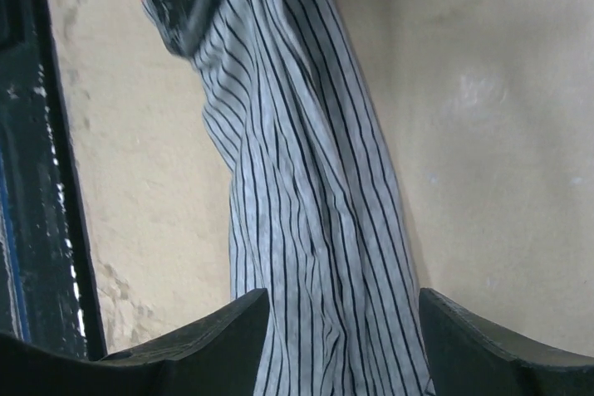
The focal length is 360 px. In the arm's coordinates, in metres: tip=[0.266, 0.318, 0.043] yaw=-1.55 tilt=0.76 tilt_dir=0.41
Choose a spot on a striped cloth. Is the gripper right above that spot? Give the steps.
Striped cloth: at (319, 248)
Where the gripper would land: (358, 279)
Gap right in the image ≈ -0.016 m
Gap up in the image ≈ 0.014 m
Image right, in the arm's axes = (cos(yaw), sin(yaw)) = (cos(-1.55), sin(-1.55)) = (0.021, -1.000)
Image up, in the arm's axes = (-sin(yaw), cos(yaw)) = (1.000, 0.021)
Move = gap right × image right + gap up × image up = -0.016 × (0.021, -1.000) + 0.014 × (1.000, 0.021) = (0.014, 0.016) m
Goal = tip + move = (0.266, 0.318) + (0.014, 0.016) = (0.280, 0.334) m
Distance to move = √(0.014² + 0.016²) = 0.021 m
Lined up (within 0.02 m)? 0.021 ≥ 0.02, so no
